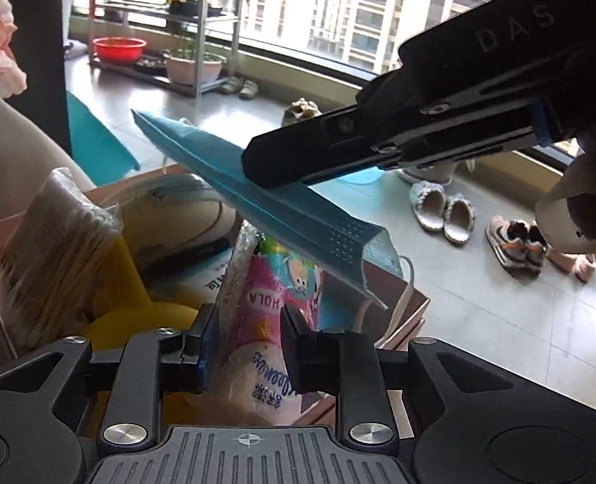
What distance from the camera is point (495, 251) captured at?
1.326 meters

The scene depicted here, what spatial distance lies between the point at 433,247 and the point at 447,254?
0.055 metres

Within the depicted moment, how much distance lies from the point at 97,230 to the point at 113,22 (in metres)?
2.916

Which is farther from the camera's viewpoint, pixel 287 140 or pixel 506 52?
pixel 287 140

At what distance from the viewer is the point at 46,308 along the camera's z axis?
0.169m

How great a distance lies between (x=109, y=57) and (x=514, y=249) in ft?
7.541

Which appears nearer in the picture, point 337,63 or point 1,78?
point 1,78

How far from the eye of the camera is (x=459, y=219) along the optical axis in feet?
4.587

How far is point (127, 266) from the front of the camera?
0.181 metres

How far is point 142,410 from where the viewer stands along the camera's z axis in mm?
66

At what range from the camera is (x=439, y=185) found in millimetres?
1455

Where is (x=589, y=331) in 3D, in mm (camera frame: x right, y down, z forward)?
(970, 310, 1112)

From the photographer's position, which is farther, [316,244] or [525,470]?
[316,244]

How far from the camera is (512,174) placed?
1.661 metres

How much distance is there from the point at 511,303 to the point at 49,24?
1438 mm

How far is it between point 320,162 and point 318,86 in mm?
1969

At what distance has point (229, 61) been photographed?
2090mm

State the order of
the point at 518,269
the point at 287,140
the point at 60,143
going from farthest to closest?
the point at 518,269 → the point at 60,143 → the point at 287,140

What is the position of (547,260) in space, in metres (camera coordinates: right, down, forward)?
(0.940, 0.084, 1.368)

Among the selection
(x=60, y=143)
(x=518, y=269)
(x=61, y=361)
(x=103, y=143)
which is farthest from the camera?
(x=518, y=269)

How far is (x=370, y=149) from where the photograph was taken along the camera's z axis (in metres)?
0.135

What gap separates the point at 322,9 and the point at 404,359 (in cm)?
220.3

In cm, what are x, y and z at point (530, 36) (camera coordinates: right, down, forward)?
(5.5, -4.5, 7.6)
